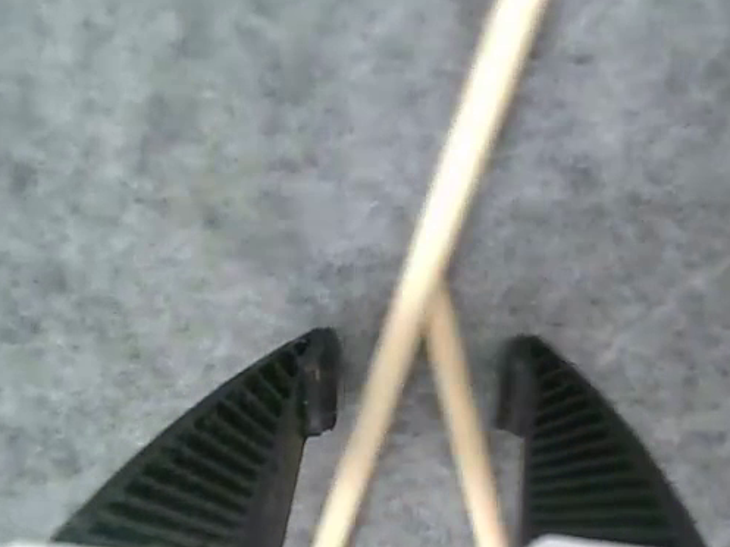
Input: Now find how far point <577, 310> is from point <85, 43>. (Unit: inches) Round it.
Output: Around 4 in.
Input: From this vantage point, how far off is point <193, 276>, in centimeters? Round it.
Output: Depth: 11 cm.
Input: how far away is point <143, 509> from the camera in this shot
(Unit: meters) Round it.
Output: I'd say 0.09 m.
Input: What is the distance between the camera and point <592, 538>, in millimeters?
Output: It's about 81 mm away.
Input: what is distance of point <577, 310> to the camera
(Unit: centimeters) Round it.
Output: Estimated at 12 cm.
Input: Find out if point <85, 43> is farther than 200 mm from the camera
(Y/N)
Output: N
